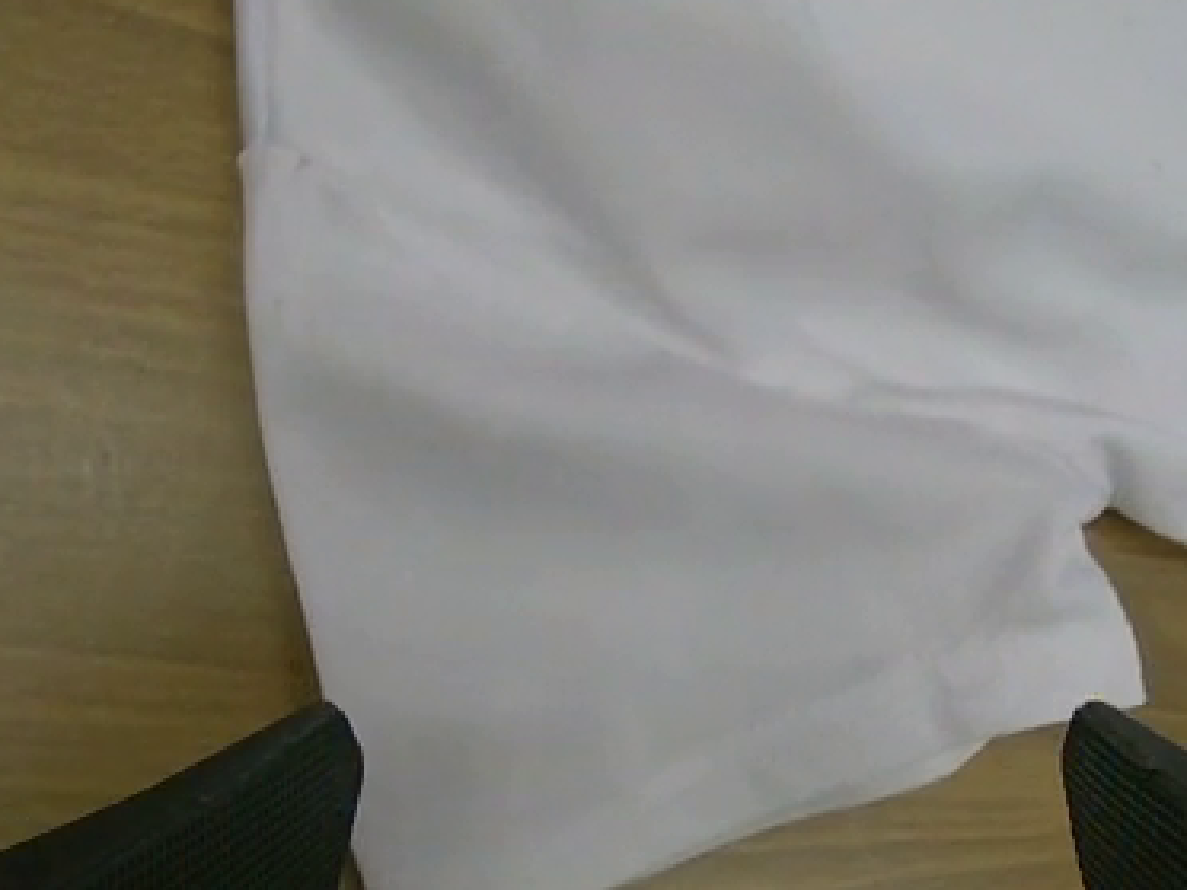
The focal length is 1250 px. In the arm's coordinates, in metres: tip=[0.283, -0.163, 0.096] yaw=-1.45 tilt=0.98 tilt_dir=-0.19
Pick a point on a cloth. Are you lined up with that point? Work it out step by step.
Cloth: at (792, 205)
Where the gripper would land if lowered straight down: (519, 699)
Offset right in the picture: about 0.054 m
Offset up in the picture: about 0.097 m
Picture right, in the arm's axes = (cos(yaw), sin(yaw)) = (cos(-1.45), sin(-1.45)) = (0.121, -0.993)
Picture up, in the arm's axes = (-sin(yaw), cos(yaw)) = (0.993, 0.121)
Move = offset right * picture right + offset up * picture up = 0.054 * (0.121, -0.993) + 0.097 * (0.993, 0.121) = (0.103, -0.042) m
Target = tip + move = (0.283, -0.163) + (0.103, -0.042) = (0.386, -0.205) m
Distance to move = sqrt(0.103^2 + (-0.042)^2) = 0.111 m
Lined up (within 0.02 m)? 0.111 >= 0.02, so no
